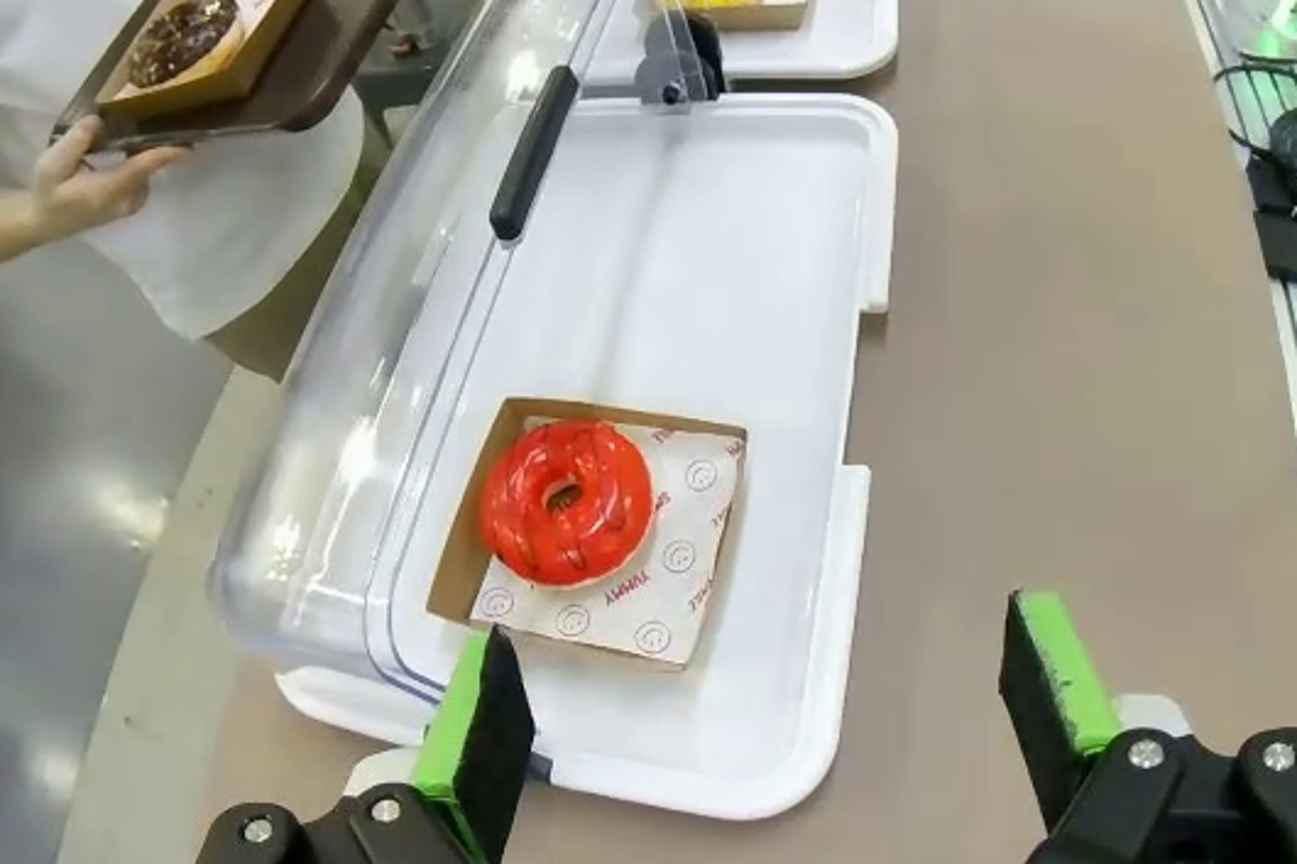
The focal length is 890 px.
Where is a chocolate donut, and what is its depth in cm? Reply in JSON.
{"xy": [182, 35], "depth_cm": 51.4}
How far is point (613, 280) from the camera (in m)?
0.562
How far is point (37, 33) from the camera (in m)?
0.524
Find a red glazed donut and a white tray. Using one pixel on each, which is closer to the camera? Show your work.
Red glazed donut: pixel (568, 498), depth ≈ 46.7 cm
White tray: pixel (720, 236), depth ≈ 56.5 cm
Depths: 46.7 < 56.5
Answer: red glazed donut
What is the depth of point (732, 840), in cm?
37.8
